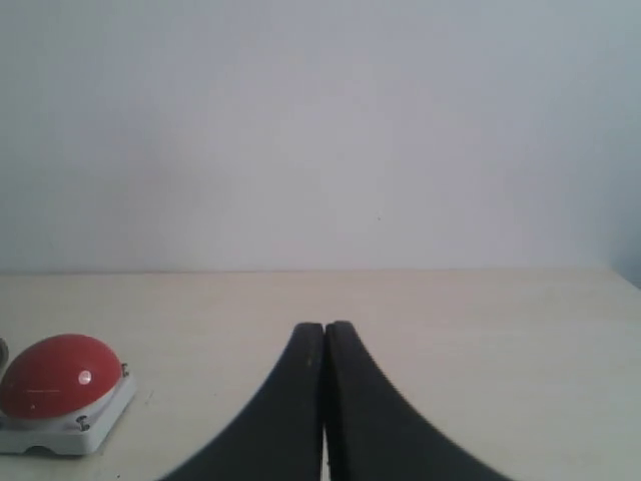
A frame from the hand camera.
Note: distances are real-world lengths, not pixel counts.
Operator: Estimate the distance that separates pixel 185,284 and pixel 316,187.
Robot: 0.219 metres.
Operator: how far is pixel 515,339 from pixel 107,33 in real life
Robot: 0.575 metres.
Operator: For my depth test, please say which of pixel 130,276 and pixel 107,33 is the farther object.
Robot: Pixel 130,276.
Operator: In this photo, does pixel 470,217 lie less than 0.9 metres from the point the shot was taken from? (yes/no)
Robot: Yes.
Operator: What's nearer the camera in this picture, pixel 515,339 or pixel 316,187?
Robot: Pixel 515,339.
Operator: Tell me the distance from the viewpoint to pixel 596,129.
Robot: 0.641 metres.
